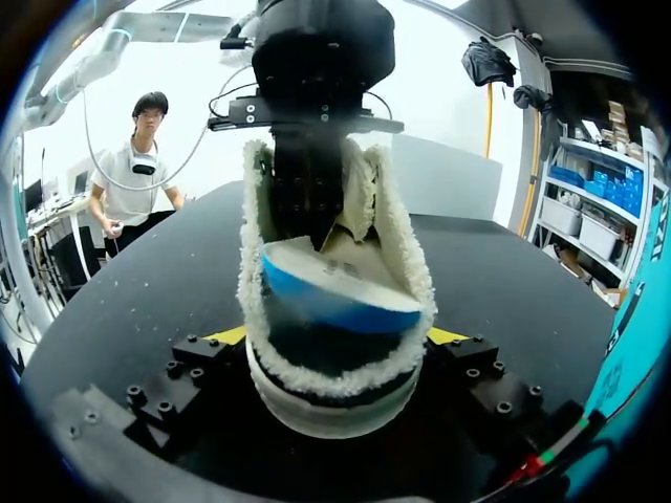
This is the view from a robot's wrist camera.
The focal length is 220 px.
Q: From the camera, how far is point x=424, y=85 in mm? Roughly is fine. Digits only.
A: 1191
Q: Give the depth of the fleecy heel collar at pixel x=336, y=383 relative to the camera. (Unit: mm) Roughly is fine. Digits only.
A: 60
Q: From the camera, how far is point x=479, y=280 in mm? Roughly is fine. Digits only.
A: 188
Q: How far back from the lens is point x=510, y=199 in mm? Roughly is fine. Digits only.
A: 1530
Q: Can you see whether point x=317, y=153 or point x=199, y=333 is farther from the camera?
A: point x=317, y=153
